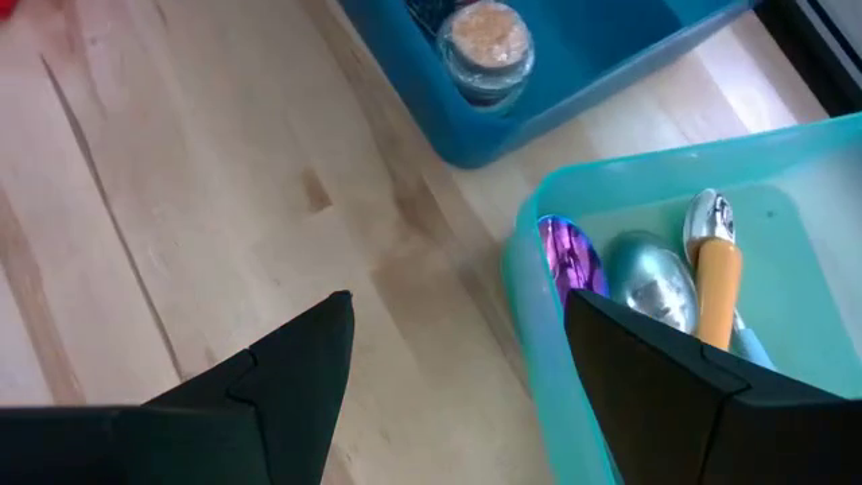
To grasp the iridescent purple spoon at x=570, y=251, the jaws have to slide right.
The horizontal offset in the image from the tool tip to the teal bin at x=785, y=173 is 18cm right.
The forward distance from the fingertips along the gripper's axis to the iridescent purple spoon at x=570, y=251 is 7cm.
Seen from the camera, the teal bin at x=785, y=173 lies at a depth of 23cm.
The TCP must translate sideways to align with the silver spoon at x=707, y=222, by 12cm right.
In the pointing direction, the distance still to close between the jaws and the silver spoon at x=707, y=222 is 10cm.
